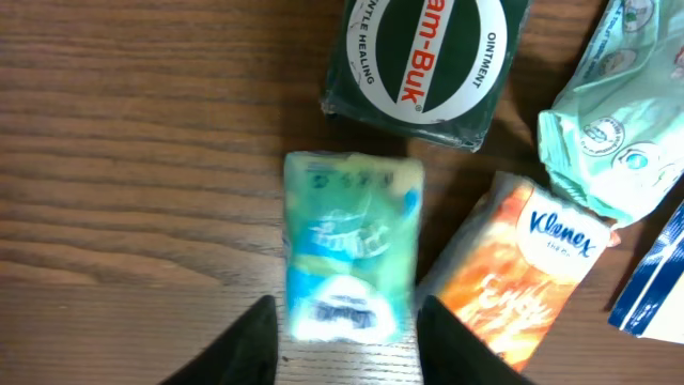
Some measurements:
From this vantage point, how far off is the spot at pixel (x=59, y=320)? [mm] 171 mm
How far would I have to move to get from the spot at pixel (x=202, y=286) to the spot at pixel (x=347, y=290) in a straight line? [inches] 3.1 in
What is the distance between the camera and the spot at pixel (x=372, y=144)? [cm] 15.1 cm
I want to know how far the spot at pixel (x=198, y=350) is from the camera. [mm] 173 mm
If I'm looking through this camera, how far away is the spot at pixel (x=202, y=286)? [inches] 6.5 in
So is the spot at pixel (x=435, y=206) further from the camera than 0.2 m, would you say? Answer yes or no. no
